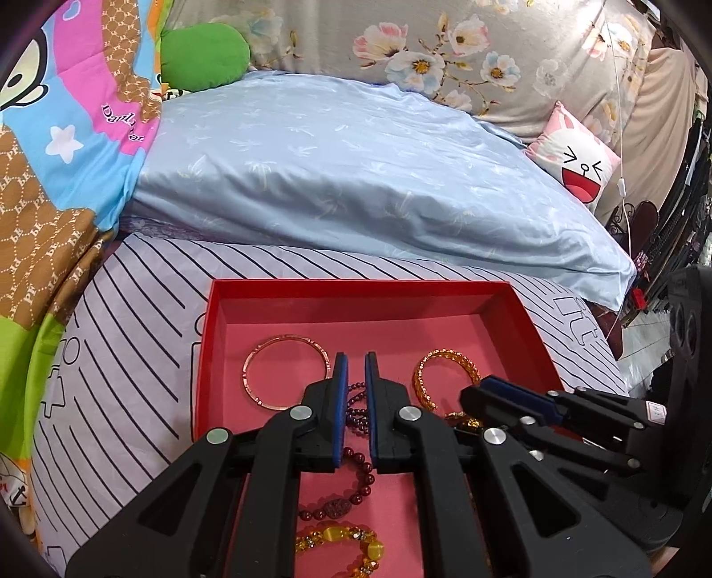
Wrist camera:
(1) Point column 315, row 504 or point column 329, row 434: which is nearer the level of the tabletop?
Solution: Point column 315, row 504 is lower.
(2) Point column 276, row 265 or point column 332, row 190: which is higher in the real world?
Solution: Point column 332, row 190 is higher.
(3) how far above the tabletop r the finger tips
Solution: The drop is 0.061 m.
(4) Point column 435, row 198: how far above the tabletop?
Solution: Its height is 0.030 m.
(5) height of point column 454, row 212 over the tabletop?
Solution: Its height is 0.020 m.
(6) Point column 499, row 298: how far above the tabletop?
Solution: It's 0.031 m up.
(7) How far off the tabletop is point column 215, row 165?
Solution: Its height is 0.039 m.
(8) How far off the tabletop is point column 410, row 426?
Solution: It's 0.104 m up.
